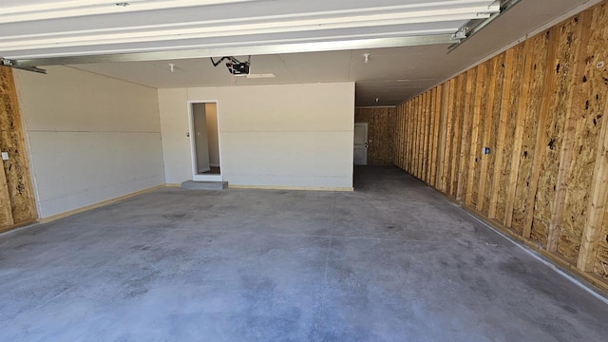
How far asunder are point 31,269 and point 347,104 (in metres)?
5.87

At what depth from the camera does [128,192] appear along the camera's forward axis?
575cm

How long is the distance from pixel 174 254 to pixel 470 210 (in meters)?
4.75

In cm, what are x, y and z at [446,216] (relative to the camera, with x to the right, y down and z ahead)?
(243, 77, 422)

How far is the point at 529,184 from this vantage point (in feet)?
10.1

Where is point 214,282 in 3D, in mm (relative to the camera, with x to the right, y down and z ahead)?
(-855, 1063, 2363)

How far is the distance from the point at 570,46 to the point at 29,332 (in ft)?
17.7

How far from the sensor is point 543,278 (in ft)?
7.81

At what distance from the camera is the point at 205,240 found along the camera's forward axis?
3.32m

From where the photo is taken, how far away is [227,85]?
6328mm

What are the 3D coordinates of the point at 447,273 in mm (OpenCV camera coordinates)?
(1437, 1020, 2479)

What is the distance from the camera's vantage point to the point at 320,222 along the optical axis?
3992 mm

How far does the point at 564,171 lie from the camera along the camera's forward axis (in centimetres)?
260

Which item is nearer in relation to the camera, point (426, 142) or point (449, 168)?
point (449, 168)

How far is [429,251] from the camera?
9.68ft

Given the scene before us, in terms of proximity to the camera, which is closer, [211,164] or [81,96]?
[81,96]

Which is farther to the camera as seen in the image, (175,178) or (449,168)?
(175,178)

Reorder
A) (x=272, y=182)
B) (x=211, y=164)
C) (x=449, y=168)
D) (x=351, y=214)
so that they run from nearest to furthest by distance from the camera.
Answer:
(x=351, y=214) → (x=449, y=168) → (x=272, y=182) → (x=211, y=164)

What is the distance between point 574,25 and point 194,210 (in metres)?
5.76

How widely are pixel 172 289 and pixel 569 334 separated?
308 cm

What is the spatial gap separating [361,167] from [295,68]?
6.51 metres

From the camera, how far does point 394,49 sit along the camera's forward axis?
3654 mm

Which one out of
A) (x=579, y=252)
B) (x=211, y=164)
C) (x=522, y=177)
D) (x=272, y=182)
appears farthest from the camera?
(x=211, y=164)
